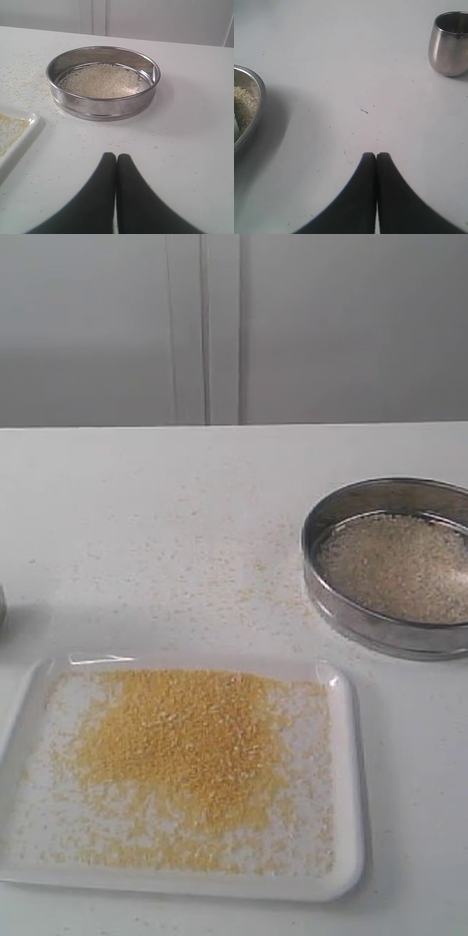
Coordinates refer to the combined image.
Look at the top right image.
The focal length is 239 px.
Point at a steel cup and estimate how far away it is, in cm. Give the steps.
Position in the image: (456, 43)
Opposite edges: (449, 76), (461, 11)
Size in pixels = √((461 − 449)² + (76 − 11)²) = 66 px
Physical size ≈ 9.4 cm
Distance = focal length × physical size / size in pixels = 239 × 9.4 / 66 = 34.0 cm
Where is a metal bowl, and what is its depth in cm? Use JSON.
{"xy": [260, 97], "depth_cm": 30.4}
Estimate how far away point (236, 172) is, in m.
0.272
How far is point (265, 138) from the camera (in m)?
0.306
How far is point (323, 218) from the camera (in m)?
0.066
